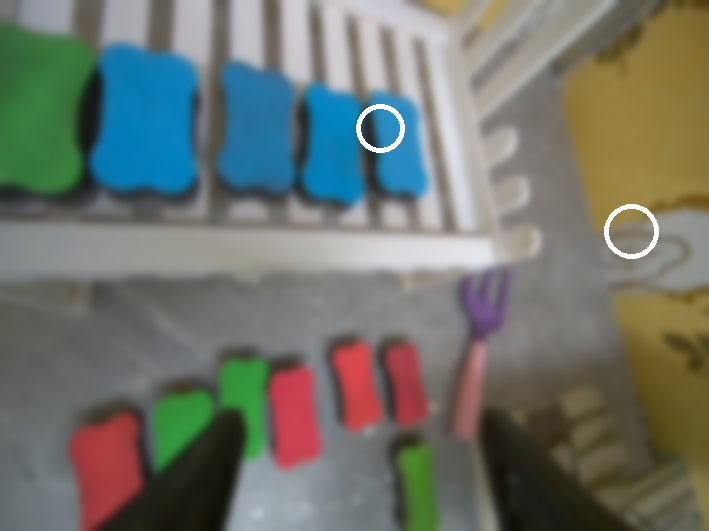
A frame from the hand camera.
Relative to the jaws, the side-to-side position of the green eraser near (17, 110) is 5.3 inches to the left.
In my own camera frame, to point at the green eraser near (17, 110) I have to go up.
